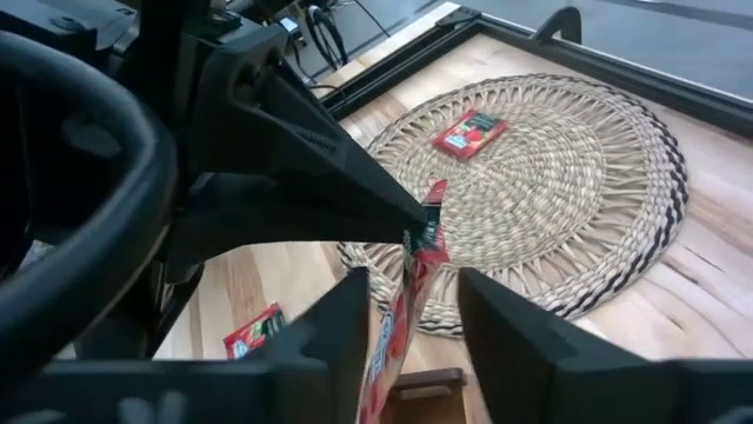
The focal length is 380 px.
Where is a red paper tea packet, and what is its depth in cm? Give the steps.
Location: (477, 128)
Opposite edges: (447, 153), (491, 117)
Apparent size = sqrt((491 - 447)^2 + (153 - 117)^2) = 57 px
Physical size: about 7.4 cm
Depth = focal length * physical size / apparent size = 380 * 7.4 / 57 = 49.3 cm
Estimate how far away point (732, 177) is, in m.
0.323
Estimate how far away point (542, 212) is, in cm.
36.9
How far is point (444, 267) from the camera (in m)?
0.374
